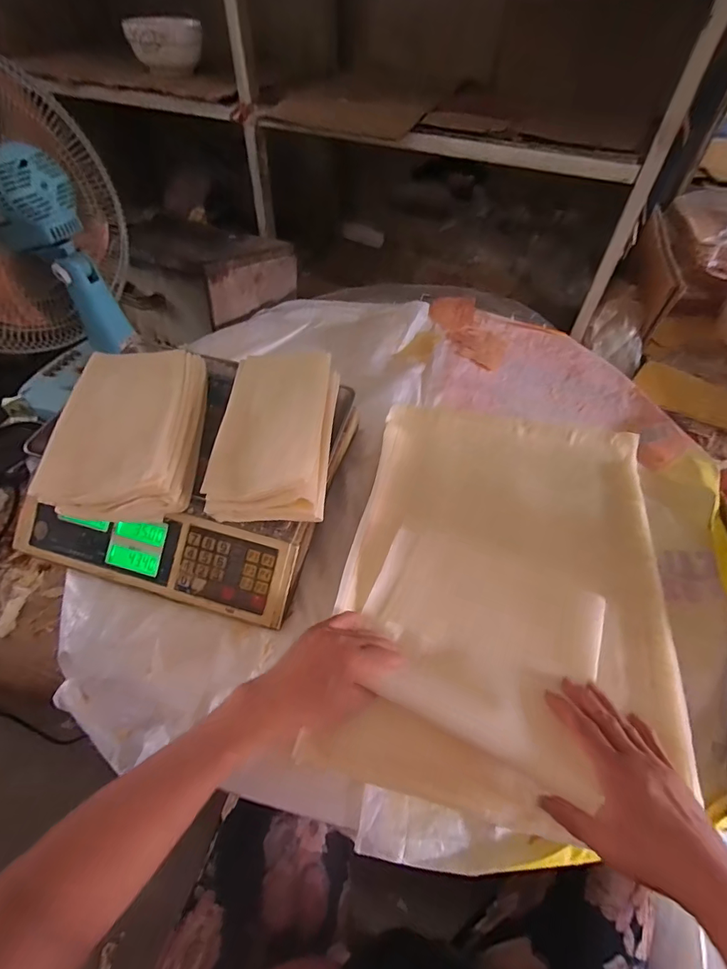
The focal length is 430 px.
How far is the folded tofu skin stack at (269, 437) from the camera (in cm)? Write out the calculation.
Opposite edges: (269, 355), (269, 521)
True span ≈ 19.1 cm
Span in the image = 521 - 355 = 166 px
Depth = focal length × true span / span in the image = 430 × 19.1 / 166 = 49.5 cm
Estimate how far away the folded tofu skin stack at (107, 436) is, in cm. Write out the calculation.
Opposite edges: (34, 473), (196, 473)
True span ≈ 18.2 cm
Span in the image = 196 - 34 = 162 px
Depth = focal length × true span / span in the image = 430 × 18.2 / 162 = 48.3 cm
